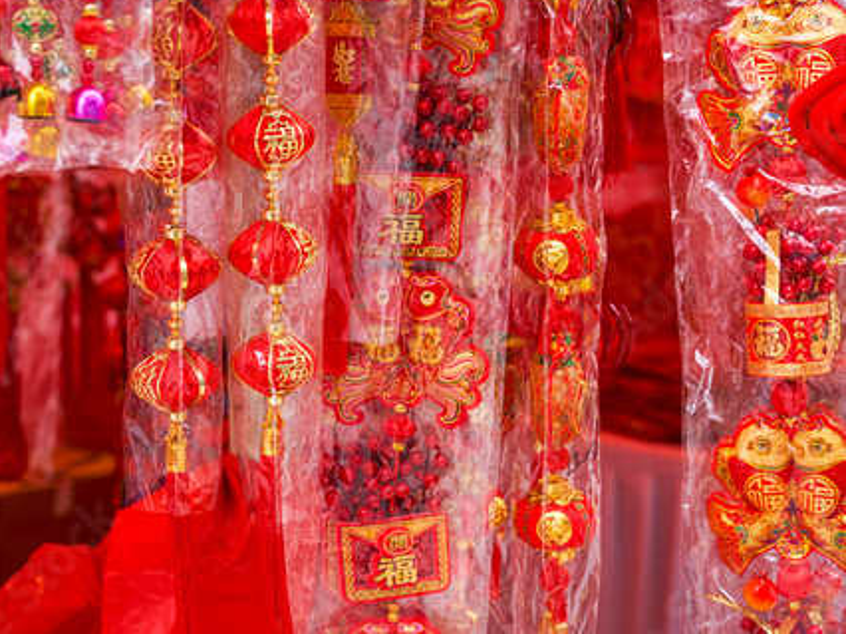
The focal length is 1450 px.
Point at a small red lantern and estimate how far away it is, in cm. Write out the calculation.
Location: (175, 269)
Edge pixels: (130, 269), (221, 267)
Apparent size = √((221 - 130)² + (269 - 267)²) = 91 px
Real size ≈ 6.3 cm
Distance from the camera = focal length × real size / apparent size = 1450 × 6.3 / 91 = 100.4 cm
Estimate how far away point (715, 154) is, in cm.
109.2
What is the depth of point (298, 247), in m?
1.00
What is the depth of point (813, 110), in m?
1.04
